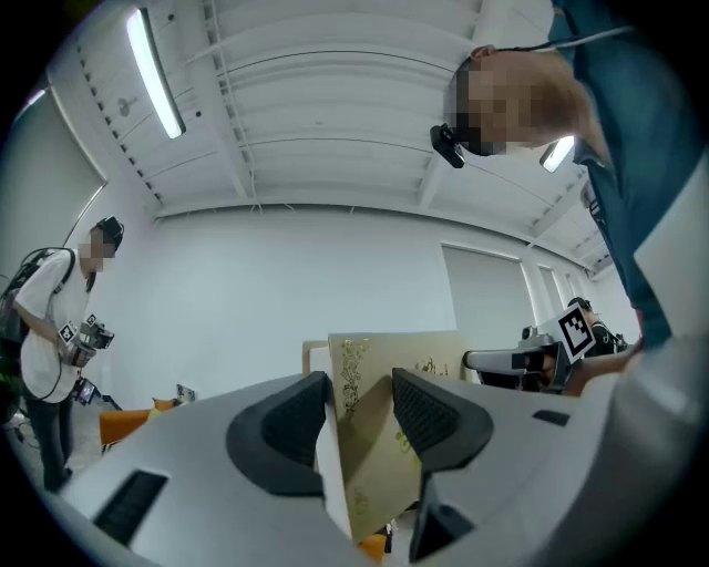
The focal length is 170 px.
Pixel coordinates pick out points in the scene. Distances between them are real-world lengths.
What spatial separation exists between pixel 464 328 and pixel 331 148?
81.15 inches

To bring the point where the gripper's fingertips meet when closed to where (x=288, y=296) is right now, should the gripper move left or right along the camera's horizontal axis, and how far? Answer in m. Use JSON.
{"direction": "left", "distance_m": 0.562}

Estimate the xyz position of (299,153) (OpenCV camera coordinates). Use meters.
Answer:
(-0.529, -1.245, 1.260)

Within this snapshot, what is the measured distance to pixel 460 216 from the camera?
5.217 ft

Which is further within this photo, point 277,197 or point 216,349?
point 277,197

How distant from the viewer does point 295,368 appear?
1081 millimetres

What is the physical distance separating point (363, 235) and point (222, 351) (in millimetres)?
1623

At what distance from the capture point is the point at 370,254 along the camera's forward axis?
150.5cm

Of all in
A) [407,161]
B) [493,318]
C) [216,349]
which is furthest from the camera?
[493,318]

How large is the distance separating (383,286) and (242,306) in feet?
3.97

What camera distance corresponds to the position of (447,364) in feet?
0.52

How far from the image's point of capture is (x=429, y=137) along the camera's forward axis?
3.489 ft

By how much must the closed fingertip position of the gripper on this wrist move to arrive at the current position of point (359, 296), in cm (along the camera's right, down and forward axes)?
(1.4, 2.0, 122.1)

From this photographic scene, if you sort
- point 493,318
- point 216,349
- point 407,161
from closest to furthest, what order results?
point 216,349, point 407,161, point 493,318

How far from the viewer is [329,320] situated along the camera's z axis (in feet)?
4.06

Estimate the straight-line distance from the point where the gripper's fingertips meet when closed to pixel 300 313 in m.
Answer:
1.23

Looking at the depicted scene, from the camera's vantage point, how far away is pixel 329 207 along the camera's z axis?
5.687 feet

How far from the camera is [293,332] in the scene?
118.4 cm

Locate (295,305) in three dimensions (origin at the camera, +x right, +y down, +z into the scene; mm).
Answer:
(-487, 142, 1273)

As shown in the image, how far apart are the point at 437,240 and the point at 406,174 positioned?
2.463 feet

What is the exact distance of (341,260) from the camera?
1.46m

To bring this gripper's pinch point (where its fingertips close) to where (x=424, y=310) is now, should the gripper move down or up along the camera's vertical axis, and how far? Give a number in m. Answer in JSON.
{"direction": "down", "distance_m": 0.140}

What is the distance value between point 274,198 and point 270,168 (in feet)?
1.03

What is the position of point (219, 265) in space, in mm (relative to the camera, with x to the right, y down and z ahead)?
(-1359, -219, 1380)

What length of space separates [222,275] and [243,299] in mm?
393

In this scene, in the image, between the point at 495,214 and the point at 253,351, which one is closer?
the point at 253,351
